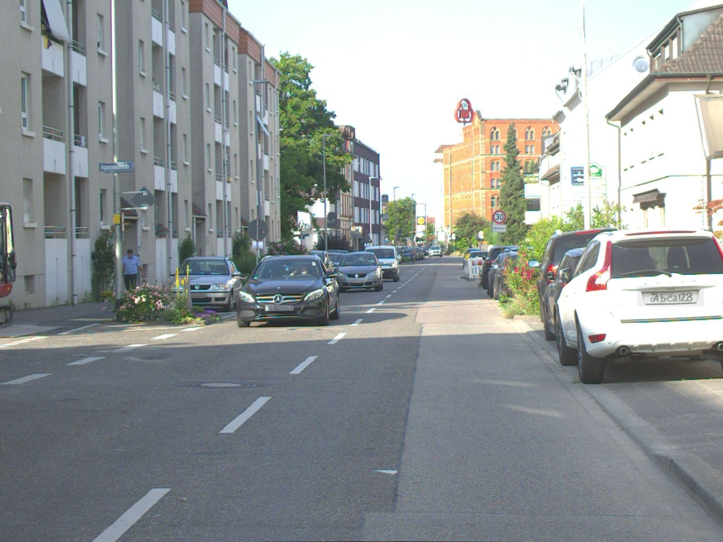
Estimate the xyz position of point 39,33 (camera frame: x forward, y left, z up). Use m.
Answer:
(40.39, 8.38, 6.15)

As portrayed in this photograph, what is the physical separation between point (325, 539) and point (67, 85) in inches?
1502

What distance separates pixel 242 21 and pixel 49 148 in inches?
1524

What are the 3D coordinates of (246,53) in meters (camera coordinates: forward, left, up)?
(79.53, 5.93, 11.11)

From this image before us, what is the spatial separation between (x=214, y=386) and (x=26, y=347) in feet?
29.9

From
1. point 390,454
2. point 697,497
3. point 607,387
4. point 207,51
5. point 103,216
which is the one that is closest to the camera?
point 697,497

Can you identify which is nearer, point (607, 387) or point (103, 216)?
point (607, 387)

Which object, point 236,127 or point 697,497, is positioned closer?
point 697,497

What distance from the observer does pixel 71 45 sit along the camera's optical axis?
144 feet

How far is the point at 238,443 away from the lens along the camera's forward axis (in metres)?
12.0

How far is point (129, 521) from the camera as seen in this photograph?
27.7 feet

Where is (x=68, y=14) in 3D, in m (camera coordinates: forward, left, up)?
(42.82, 8.11, 7.03)

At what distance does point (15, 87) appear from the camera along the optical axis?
3808 cm

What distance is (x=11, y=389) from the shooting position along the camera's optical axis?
16751mm

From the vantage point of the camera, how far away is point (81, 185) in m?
44.7

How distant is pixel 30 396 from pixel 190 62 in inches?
1913

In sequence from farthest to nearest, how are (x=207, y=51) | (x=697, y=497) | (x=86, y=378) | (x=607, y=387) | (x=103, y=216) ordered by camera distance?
(x=207, y=51) > (x=103, y=216) > (x=86, y=378) > (x=607, y=387) > (x=697, y=497)

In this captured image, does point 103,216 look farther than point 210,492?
Yes

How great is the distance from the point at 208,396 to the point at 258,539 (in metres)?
7.71

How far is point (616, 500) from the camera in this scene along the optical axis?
30.8ft

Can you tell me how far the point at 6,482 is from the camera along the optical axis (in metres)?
9.98

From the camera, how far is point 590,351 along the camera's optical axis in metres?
19.5

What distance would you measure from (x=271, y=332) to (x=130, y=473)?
1718cm
